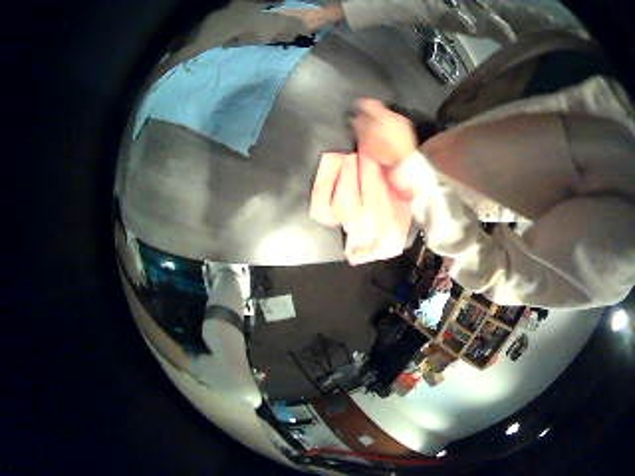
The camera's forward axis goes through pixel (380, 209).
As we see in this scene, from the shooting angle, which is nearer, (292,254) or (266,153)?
(266,153)

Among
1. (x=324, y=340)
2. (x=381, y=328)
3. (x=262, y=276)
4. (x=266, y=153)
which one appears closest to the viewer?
(x=266, y=153)

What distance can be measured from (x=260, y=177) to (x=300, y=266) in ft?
3.422

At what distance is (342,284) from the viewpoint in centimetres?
130.8

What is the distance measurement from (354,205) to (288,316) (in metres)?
1.452

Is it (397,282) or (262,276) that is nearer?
(262,276)

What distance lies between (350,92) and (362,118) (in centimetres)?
12.6

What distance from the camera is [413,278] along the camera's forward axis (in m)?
1.931

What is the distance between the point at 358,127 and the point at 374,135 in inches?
1.50

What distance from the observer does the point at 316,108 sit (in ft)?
0.802

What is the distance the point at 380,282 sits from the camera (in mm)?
1628

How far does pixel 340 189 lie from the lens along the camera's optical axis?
10.27 inches

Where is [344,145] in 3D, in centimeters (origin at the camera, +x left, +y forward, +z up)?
(7.9, 30.3, 13.8)

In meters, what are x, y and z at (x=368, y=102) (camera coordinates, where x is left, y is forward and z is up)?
(0.021, 0.217, 0.182)

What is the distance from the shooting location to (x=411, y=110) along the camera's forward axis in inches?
15.57

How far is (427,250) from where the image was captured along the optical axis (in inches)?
75.90

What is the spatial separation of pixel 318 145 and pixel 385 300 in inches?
80.83

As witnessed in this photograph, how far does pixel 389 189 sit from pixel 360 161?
82mm

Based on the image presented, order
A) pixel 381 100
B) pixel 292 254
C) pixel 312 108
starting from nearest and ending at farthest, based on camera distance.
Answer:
pixel 312 108 → pixel 292 254 → pixel 381 100

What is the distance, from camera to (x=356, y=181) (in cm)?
28.1

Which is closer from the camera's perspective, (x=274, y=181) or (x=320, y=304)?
(x=274, y=181)

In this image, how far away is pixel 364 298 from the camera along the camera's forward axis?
5.046 feet

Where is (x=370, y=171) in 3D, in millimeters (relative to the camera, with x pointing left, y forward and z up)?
(21, 281, 73)
